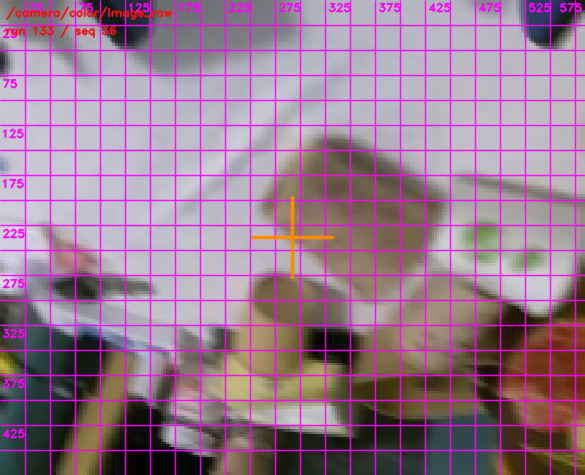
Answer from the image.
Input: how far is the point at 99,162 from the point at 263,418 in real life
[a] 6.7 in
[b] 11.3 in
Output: [b] 11.3 in
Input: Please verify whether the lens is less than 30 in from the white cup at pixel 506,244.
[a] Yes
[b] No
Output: [a] Yes
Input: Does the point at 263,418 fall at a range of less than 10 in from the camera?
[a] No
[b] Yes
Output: [a] No
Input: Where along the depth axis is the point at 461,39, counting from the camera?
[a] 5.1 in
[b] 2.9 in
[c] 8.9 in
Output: [c] 8.9 in
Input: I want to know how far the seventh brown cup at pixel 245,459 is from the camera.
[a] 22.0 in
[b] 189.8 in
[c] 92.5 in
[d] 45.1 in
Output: [a] 22.0 in
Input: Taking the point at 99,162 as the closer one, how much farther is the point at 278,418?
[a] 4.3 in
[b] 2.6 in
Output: [a] 4.3 in
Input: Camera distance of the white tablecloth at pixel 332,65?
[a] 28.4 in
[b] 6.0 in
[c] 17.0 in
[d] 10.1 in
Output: [d] 10.1 in
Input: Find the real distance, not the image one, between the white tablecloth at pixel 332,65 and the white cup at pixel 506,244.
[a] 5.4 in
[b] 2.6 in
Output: [a] 5.4 in
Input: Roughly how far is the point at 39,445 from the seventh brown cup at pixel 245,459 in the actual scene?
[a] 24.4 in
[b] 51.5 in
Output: [a] 24.4 in
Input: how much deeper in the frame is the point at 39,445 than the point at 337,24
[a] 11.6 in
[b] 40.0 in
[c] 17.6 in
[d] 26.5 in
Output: [d] 26.5 in
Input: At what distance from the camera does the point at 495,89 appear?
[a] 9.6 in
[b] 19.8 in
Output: [a] 9.6 in
